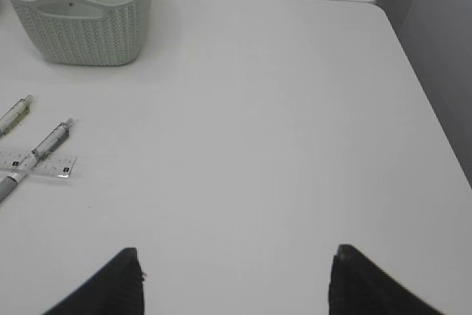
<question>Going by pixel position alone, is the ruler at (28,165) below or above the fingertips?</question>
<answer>Above.</answer>
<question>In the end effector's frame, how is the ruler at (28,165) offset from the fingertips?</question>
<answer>20.2 cm left, 8.3 cm down and 27.2 cm forward.</answer>
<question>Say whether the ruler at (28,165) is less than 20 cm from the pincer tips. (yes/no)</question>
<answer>No.</answer>
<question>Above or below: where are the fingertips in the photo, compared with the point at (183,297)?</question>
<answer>Above.</answer>
